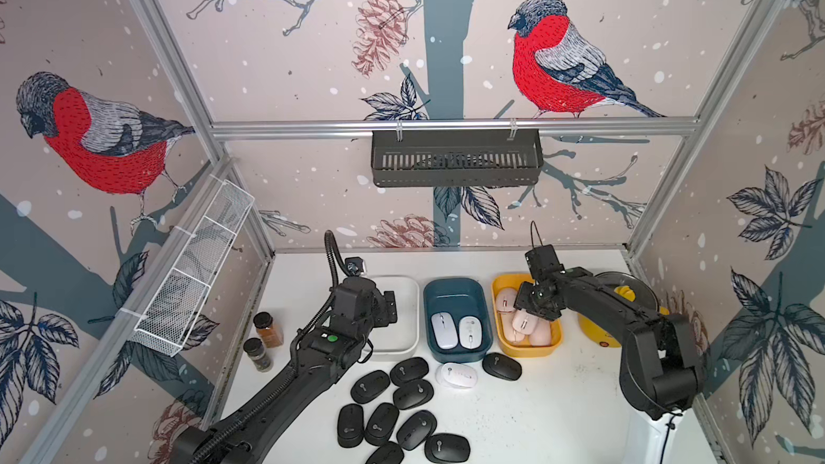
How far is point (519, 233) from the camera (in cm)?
122.8
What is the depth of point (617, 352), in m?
0.995
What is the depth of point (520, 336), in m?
1.003
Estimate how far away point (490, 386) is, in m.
0.939
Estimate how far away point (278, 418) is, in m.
0.478
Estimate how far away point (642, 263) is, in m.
1.260
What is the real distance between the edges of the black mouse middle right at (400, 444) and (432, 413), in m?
0.096
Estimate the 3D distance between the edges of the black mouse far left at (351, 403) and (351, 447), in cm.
9.5
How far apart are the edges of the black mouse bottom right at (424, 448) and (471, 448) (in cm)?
10.1
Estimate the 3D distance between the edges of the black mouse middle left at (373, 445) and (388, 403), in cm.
9.4
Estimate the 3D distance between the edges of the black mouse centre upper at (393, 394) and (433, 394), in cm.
9.5
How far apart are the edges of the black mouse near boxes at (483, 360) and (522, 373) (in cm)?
10.0
